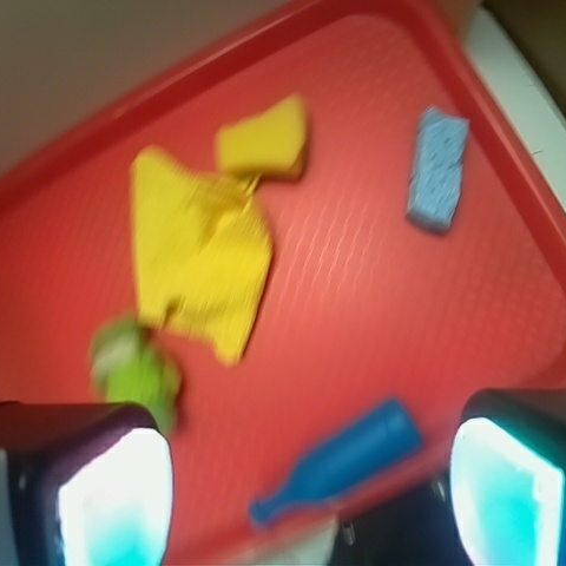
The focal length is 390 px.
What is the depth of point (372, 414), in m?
0.213
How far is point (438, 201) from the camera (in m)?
0.219
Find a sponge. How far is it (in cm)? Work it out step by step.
Position in the image: (438, 168)
Endpoints: (413, 167), (462, 174)
Size in pixels = sqrt((462 - 413)^2 + (174 - 167)^2) = 49 px
Actual size ≈ 2.8 cm
Distance = focal length * actual size / size in pixels = 390 * 2.8 / 49 = 22.3 cm
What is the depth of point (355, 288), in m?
0.235
